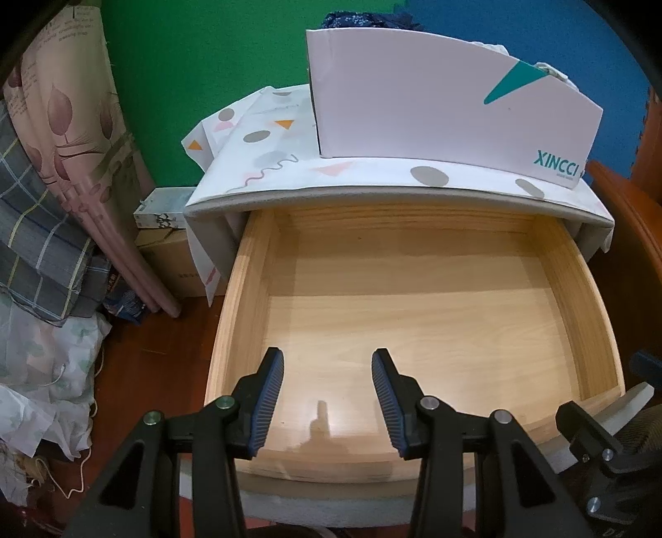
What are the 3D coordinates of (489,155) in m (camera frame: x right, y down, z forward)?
(0.149, -0.119, 0.176)

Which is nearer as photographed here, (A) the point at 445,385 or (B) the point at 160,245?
(A) the point at 445,385

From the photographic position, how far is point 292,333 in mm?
275

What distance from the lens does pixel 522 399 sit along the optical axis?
0.663 feet

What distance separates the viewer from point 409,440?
62mm

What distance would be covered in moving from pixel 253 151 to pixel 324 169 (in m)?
0.093

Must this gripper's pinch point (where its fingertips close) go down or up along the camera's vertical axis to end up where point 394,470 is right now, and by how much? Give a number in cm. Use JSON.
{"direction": "down", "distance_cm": 8.9}

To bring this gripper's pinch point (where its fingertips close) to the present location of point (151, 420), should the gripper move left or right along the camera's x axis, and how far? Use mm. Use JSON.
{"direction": "left", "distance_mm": 57}

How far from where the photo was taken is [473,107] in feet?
0.471

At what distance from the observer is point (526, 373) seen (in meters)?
0.217

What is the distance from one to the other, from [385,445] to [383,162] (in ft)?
0.840

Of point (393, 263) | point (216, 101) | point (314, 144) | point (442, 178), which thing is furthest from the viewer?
point (216, 101)

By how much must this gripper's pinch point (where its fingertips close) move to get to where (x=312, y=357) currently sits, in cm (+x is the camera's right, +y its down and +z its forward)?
(-1.5, 4.1, 12.8)

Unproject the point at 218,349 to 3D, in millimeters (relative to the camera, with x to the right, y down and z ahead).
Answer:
(-88, 52, 189)

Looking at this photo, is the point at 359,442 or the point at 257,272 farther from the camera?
the point at 257,272

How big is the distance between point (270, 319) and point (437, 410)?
0.239 meters

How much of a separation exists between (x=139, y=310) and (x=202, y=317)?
0.247 meters

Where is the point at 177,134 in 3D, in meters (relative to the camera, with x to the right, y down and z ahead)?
(-0.375, -0.377, 0.475)

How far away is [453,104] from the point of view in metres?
0.146

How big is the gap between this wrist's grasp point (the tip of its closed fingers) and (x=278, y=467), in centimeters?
9.3

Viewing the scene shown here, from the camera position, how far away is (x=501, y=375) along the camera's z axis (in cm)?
22.2

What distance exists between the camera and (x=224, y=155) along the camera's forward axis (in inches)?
9.28

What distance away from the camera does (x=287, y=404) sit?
232mm

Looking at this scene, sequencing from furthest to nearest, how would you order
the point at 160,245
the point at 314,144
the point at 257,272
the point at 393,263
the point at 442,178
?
the point at 160,245 → the point at 393,263 → the point at 257,272 → the point at 314,144 → the point at 442,178

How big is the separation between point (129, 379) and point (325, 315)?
731mm

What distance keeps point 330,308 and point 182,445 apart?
235mm

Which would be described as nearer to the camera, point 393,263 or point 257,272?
point 257,272
